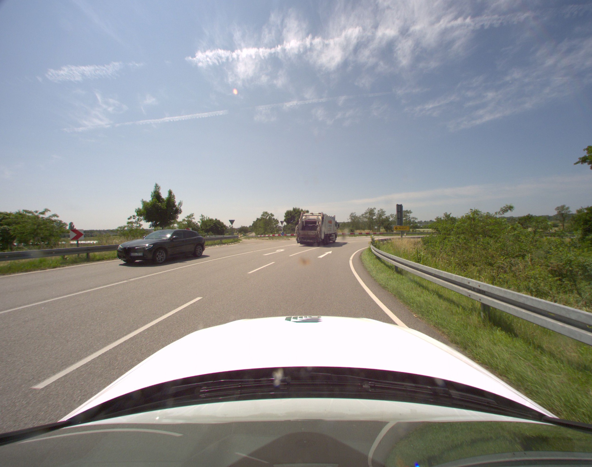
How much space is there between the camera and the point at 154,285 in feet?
21.1

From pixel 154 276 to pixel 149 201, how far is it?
2153 cm

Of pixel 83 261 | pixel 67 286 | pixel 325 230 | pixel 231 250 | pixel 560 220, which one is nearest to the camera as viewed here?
pixel 67 286

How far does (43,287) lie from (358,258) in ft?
41.0

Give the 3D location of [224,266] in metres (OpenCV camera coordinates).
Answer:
(-3.35, 1.51, 9.82)

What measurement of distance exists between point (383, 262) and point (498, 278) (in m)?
4.15

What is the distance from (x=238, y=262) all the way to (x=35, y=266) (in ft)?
24.8

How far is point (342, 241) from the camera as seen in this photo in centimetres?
3199

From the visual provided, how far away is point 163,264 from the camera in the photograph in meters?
10.3

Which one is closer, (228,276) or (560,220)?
(228,276)

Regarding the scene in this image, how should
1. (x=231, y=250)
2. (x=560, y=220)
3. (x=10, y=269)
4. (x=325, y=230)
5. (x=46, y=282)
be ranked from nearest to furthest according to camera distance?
(x=46, y=282), (x=10, y=269), (x=231, y=250), (x=325, y=230), (x=560, y=220)

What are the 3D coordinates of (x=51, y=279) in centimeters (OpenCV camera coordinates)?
(-788, 149, 702)

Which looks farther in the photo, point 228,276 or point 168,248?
point 168,248

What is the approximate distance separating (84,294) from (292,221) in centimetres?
6618

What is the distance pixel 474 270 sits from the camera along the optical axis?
6536 mm

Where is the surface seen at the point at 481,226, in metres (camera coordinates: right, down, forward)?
(9.17, -0.27, 11.20)

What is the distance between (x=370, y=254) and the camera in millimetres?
13107

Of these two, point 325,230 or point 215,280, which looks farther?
point 325,230

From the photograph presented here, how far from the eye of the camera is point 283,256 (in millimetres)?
13867

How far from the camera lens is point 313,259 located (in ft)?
41.1

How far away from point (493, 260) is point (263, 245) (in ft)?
59.5

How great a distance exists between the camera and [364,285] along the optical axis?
6.23 metres

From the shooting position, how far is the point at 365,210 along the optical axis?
62260mm
